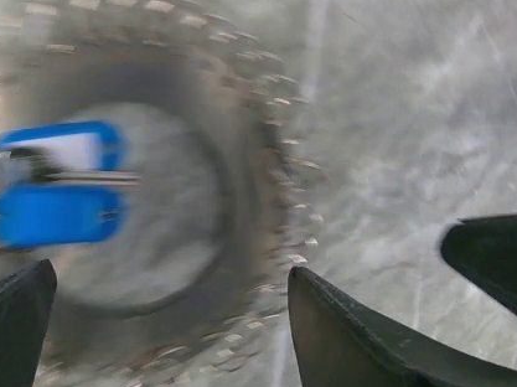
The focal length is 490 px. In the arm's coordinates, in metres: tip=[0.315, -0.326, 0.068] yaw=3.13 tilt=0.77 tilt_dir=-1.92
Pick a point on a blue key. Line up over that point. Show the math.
Blue key: at (51, 216)
Where the gripper would land: (134, 239)
Offset right in the image ≈ -0.033 m
Offset up in the image ≈ 0.012 m
Image right, in the arm's axes = (cos(yaw), sin(yaw)) = (cos(3.13), sin(3.13)) = (-1.000, 0.012)
Image up, in the arm's axes = (-sin(yaw), cos(yaw)) = (-0.012, -1.000)
Move = offset right × image right + offset up × image up = -0.033 × (-1.000, 0.012) + 0.012 × (-0.012, -1.000) = (0.033, -0.012) m
Goal = tip + move = (0.315, -0.326) + (0.033, -0.012) = (0.348, -0.338) m
Length of the move = √(0.033² + (-0.012)²) = 0.035 m
Lined up already (within 0.02 m)? 0.035 ≥ 0.02, so no
